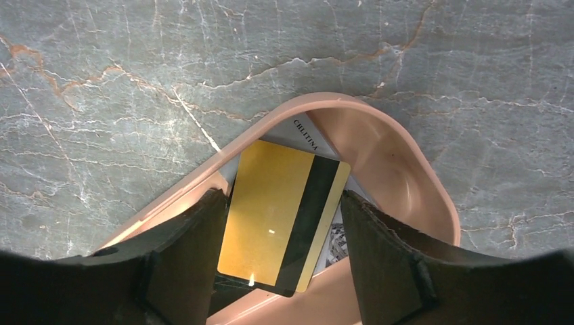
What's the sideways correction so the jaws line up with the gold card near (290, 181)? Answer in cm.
0.4 cm to the right
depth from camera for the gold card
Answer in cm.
approximately 15.2 cm
